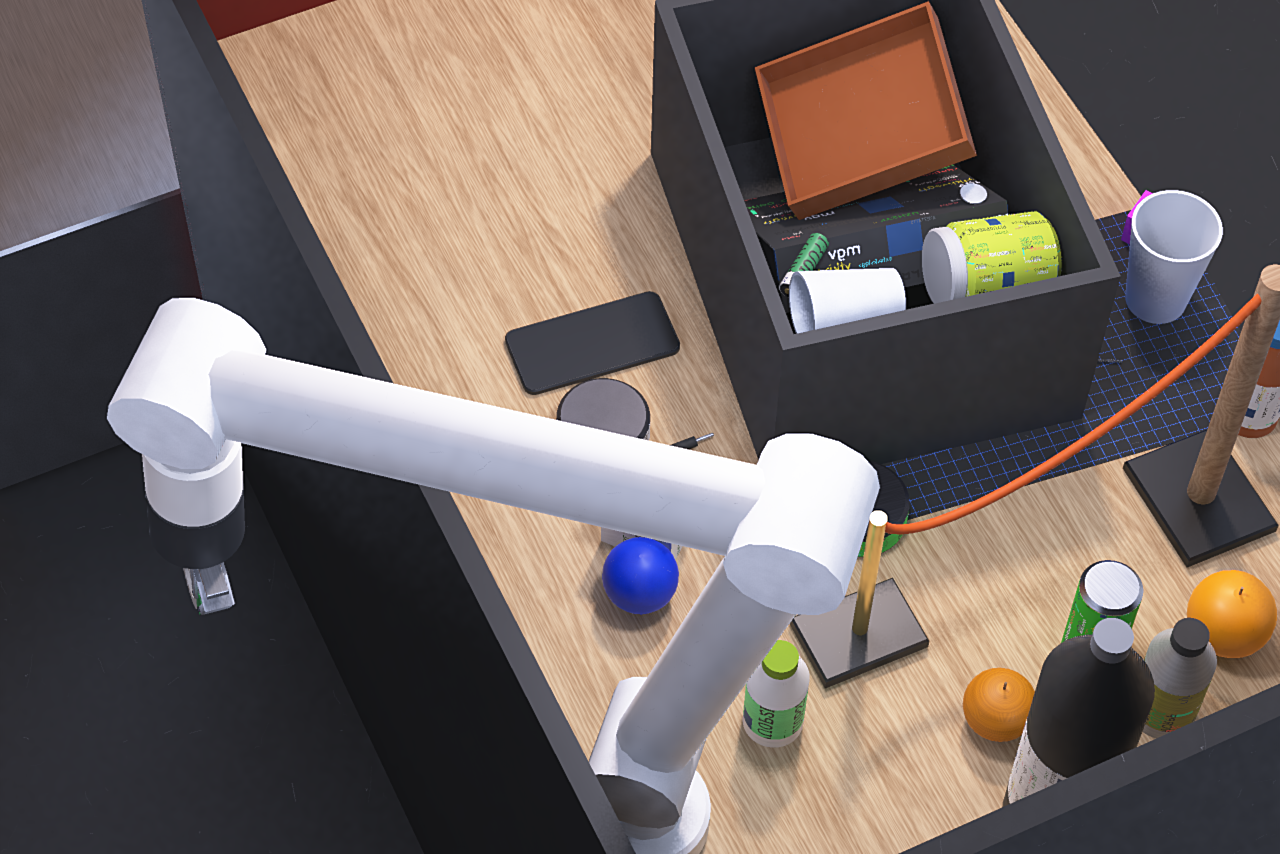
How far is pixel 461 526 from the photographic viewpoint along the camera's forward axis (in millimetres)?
2188

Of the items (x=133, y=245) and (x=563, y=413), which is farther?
(x=133, y=245)

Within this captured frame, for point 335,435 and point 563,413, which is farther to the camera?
point 563,413

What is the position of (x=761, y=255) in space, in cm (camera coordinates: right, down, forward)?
(10.3, -14.6, 232.5)

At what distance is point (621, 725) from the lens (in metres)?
2.124

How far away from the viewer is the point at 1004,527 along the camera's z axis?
8.000 ft

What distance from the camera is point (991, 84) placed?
8.226ft

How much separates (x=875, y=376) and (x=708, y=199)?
233 millimetres

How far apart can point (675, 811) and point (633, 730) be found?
0.278 ft

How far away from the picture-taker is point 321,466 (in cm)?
269.2

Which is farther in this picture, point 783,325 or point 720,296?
point 720,296

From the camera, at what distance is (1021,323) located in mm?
2338

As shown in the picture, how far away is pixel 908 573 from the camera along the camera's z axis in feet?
7.910

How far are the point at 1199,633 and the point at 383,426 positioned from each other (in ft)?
2.468

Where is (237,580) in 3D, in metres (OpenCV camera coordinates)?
(-0.479, 0.183, 3.247)

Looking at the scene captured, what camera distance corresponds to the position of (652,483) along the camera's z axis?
1.808m

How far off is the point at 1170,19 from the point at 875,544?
174.2 centimetres
